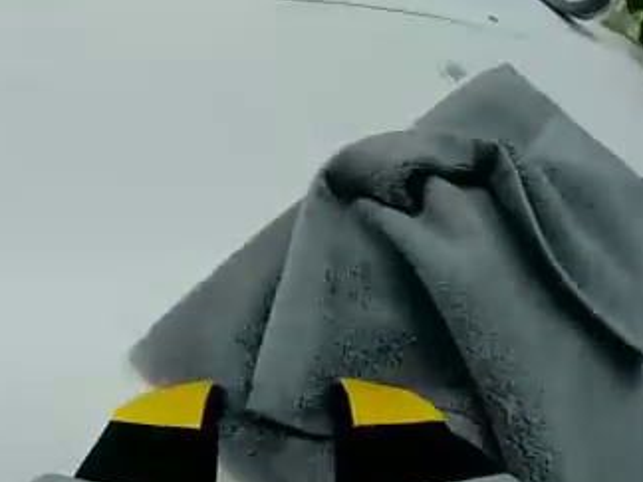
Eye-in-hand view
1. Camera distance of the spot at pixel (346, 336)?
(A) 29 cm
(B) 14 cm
(B)
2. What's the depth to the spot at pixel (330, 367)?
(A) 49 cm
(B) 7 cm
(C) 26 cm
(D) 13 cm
(D)
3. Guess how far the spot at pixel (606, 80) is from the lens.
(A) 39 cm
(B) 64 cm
(A)
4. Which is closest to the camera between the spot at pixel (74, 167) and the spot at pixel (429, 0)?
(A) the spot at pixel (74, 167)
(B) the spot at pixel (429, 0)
(A)
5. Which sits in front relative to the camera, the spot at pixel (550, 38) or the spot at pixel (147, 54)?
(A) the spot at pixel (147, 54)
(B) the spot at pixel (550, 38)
(A)
